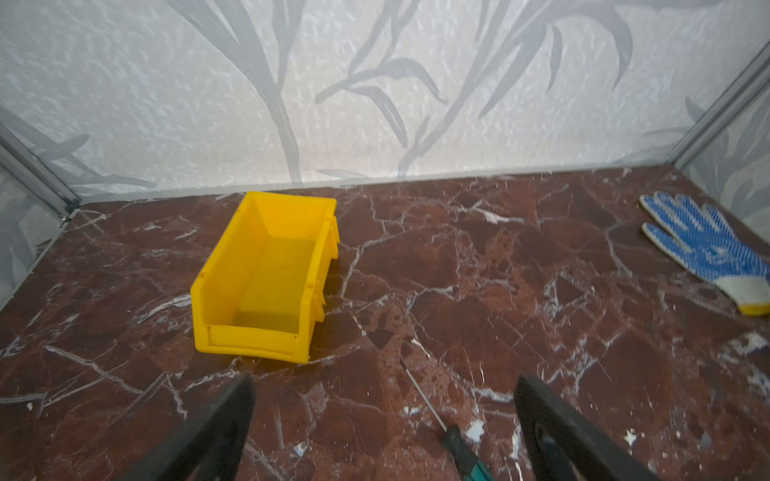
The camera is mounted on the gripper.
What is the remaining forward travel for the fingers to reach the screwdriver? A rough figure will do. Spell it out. Eight centimetres.
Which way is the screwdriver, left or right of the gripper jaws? Right.
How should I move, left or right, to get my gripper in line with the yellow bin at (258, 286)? Left.
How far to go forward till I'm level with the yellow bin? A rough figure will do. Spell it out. Twenty-three centimetres.
